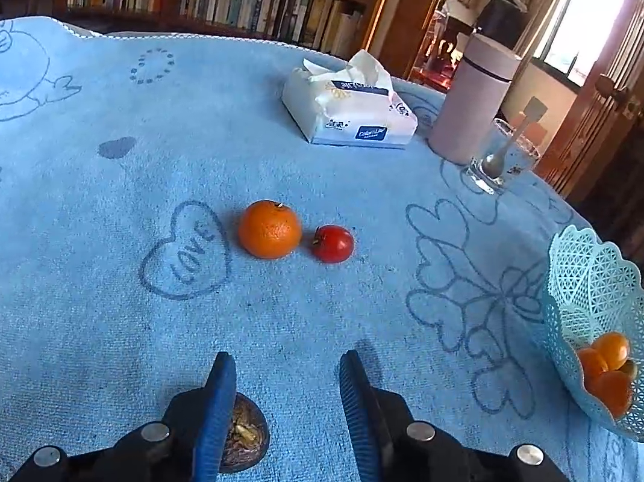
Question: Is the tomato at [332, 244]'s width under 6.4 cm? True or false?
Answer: True.

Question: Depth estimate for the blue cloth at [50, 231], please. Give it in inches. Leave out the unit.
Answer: 8.1

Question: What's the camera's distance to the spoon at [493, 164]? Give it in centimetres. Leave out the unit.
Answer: 37.5

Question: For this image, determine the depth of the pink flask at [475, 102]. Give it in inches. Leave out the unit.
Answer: 13.8

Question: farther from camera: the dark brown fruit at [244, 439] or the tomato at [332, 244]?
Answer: tomato

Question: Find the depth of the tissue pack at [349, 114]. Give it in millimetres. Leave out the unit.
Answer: 330

